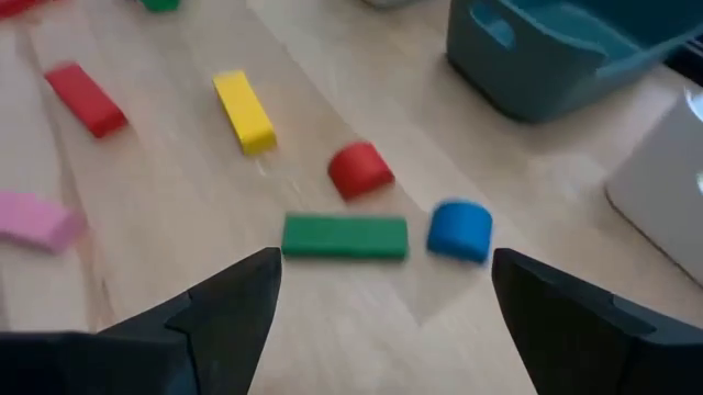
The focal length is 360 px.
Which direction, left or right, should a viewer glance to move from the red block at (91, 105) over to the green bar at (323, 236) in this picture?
Right
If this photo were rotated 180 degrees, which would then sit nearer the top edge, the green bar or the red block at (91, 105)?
The green bar
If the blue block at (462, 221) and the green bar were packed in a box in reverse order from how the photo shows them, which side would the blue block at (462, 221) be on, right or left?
Left
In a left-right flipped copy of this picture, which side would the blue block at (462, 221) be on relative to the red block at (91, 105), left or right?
Left
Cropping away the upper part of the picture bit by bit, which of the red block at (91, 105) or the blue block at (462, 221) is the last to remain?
The blue block
